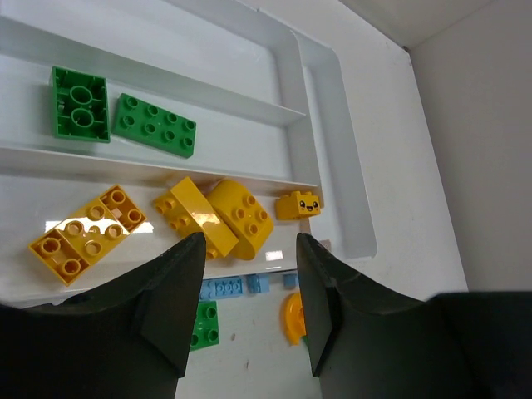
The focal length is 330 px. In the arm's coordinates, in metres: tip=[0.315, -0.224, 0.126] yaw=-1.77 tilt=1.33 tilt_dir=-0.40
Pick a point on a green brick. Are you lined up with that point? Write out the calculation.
Green brick: at (205, 334)
Where the gripper would land if lowered straight down: (154, 272)
Offset right in the picture ≈ 0.037 m
Offset up in the picture ≈ -0.042 m
Picture right, in the arm's axes = (cos(yaw), sin(yaw)) = (cos(-1.77), sin(-1.77)) = (-0.198, -0.980)
Picture up, in the arm's axes = (-sin(yaw), cos(yaw)) = (0.980, -0.198)
Move = offset right · picture right + offset up · picture up = 0.037 · (-0.198, -0.980) + (-0.042) · (0.980, -0.198) = (-0.048, -0.028) m
Goal = tip + move = (0.315, -0.224) + (-0.048, -0.028) = (0.267, -0.252) m
Length of the move = √((-0.048)² + (-0.028)²) = 0.056 m
Lined up (within 0.02 m)? 0.056 ≥ 0.02, so no
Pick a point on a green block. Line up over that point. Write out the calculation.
Green block: at (143, 122)
Where the gripper would land if lowered straight down: (154, 272)
Offset right in the picture ≈ -0.028 m
Offset up in the picture ≈ 0.109 m
Picture right, in the arm's axes = (cos(yaw), sin(yaw)) = (cos(-1.77), sin(-1.77)) = (-0.198, -0.980)
Picture up, in the arm's axes = (-sin(yaw), cos(yaw)) = (0.980, -0.198)
Move = offset right · picture right + offset up · picture up = -0.028 · (-0.198, -0.980) + 0.109 · (0.980, -0.198) = (0.112, 0.006) m
Goal = tip + move = (0.315, -0.224) + (0.112, 0.006) = (0.427, -0.218) m
Length of the move = √(0.112² + 0.006²) = 0.112 m
Already lined up (within 0.02 m)? 0.112 ≥ 0.02, so no
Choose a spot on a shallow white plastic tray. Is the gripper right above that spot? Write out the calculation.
Shallow white plastic tray: at (259, 85)
Where the gripper would land if lowered straight down: (154, 272)
Offset right in the picture ≈ 0.088 m
Offset up in the picture ≈ 0.214 m
Picture right, in the arm's axes = (cos(yaw), sin(yaw)) = (cos(-1.77), sin(-1.77)) = (-0.198, -0.980)
Picture up, in the arm's axes = (-sin(yaw), cos(yaw)) = (0.980, -0.198)
Move = offset right · picture right + offset up · picture up = 0.088 · (-0.198, -0.980) + 0.214 · (0.980, -0.198) = (0.192, -0.129) m
Goal = tip + move = (0.315, -0.224) + (0.192, -0.129) = (0.507, -0.353) m
Length of the move = √(0.192² + (-0.129)²) = 0.231 m
Lined up (within 0.02 m)? 0.231 ≥ 0.02, so no
